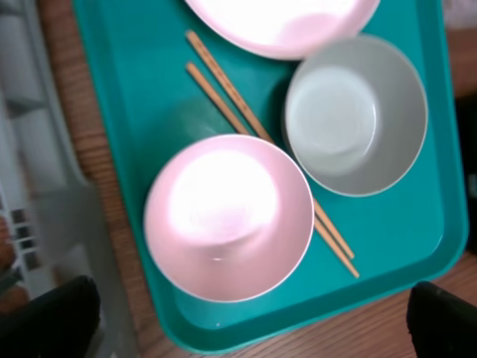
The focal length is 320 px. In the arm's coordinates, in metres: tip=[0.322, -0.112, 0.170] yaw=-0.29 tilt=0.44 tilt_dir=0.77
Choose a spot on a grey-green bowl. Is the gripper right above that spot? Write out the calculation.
Grey-green bowl: at (358, 113)
Where the gripper would land: (204, 205)
Offset right in the image ≈ 0.134 m
Offset up in the image ≈ 0.079 m
Image right, in the arm's axes = (cos(yaw), sin(yaw)) = (cos(-0.29), sin(-0.29)) = (0.958, -0.286)
Image up, in the arm's axes = (-sin(yaw), cos(yaw)) = (0.286, 0.958)
Move = offset right × image right + offset up × image up = 0.134 × (0.958, -0.286) + 0.079 × (0.286, 0.958) = (0.151, 0.037) m
New position = tip + move = (0.322, -0.112) + (0.151, 0.037) = (0.473, -0.075) m
Length of the move = √(0.151² + 0.037²) = 0.155 m
Lined up (within 0.02 m)? 0.155 ≥ 0.02, so no
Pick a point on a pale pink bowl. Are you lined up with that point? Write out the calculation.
Pale pink bowl: at (229, 219)
Where the gripper would land: (204, 205)
Offset right in the image ≈ 0.020 m
Offset up in the image ≈ -0.013 m
Image right, in the arm's axes = (cos(yaw), sin(yaw)) = (cos(-0.29), sin(-0.29)) = (0.958, -0.286)
Image up, in the arm's axes = (-sin(yaw), cos(yaw)) = (0.286, 0.958)
Move = offset right × image right + offset up × image up = 0.020 × (0.958, -0.286) + (-0.013) × (0.286, 0.958) = (0.015, -0.018) m
New position = tip + move = (0.322, -0.112) + (0.015, -0.018) = (0.337, -0.130) m
Length of the move = √(0.015² + (-0.018)²) = 0.023 m
Lined up (within 0.02 m)? 0.023 ≥ 0.02, so no
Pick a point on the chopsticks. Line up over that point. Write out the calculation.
Chopsticks: at (241, 103)
Where the gripper would land: (204, 205)
Offset right in the image ≈ 0.030 m
Offset up in the image ≈ 0.083 m
Image right, in the arm's axes = (cos(yaw), sin(yaw)) = (cos(-0.29), sin(-0.29)) = (0.958, -0.286)
Image up, in the arm's axes = (-sin(yaw), cos(yaw)) = (0.286, 0.958)
Move = offset right × image right + offset up × image up = 0.030 × (0.958, -0.286) + 0.083 × (0.286, 0.958) = (0.052, 0.071) m
New position = tip + move = (0.322, -0.112) + (0.052, 0.071) = (0.374, -0.041) m
Length of the move = √(0.052² + 0.071²) = 0.088 m
Already lined up (within 0.02 m)? 0.088 ≥ 0.02, so no
